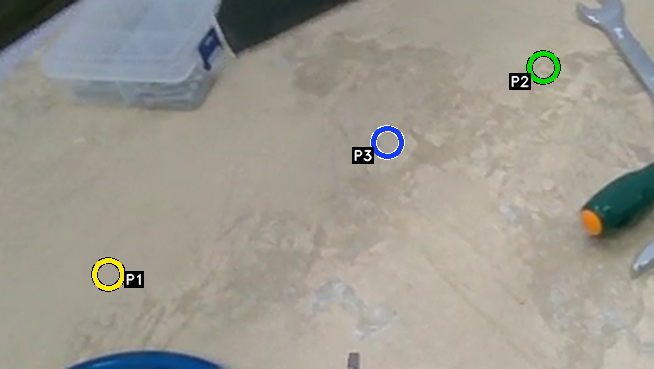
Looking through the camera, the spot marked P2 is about 57.4 cm away.
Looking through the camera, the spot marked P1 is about 52.8 cm away.
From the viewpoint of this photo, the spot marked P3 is 55.3 cm away.
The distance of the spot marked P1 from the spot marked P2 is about 34.3 cm.
